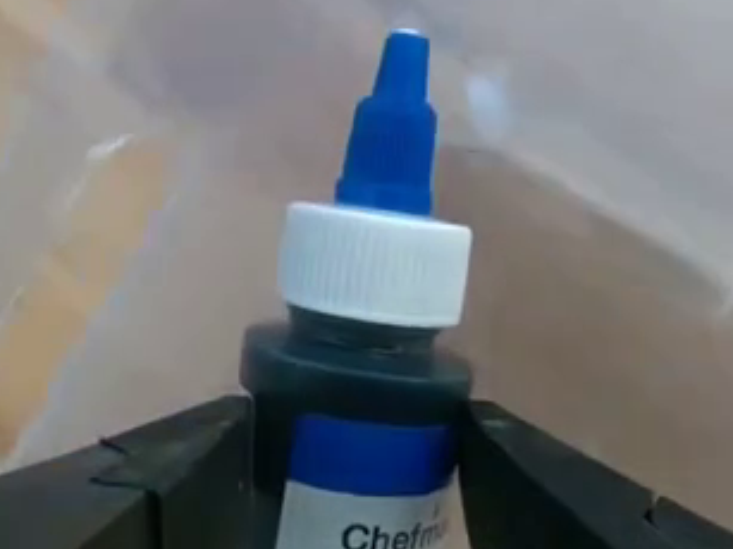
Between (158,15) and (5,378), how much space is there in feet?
0.280

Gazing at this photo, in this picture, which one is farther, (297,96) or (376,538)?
(297,96)

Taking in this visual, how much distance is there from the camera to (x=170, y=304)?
0.157m

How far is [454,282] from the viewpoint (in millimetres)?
101

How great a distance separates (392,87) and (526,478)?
5.2cm

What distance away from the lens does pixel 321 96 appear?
0.153m

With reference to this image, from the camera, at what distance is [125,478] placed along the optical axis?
65 mm

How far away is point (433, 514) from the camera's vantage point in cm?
10.1

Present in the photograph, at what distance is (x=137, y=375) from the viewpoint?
158mm

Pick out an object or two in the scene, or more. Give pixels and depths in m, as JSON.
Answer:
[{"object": "food coloring bottle", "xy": [364, 461], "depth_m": 0.095}, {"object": "white collar", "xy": [376, 268], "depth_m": 0.096}]

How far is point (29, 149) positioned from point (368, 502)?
0.385 ft

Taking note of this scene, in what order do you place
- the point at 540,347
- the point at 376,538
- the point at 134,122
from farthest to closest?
the point at 134,122, the point at 540,347, the point at 376,538

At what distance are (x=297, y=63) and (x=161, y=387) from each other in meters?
0.071

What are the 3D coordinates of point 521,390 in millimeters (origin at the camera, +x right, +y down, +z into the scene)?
(27, 21, 142)

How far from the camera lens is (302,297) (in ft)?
0.327

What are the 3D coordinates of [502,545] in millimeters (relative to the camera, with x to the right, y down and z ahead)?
(15, 31, 89)

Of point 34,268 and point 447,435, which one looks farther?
point 34,268

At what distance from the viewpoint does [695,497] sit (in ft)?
0.443
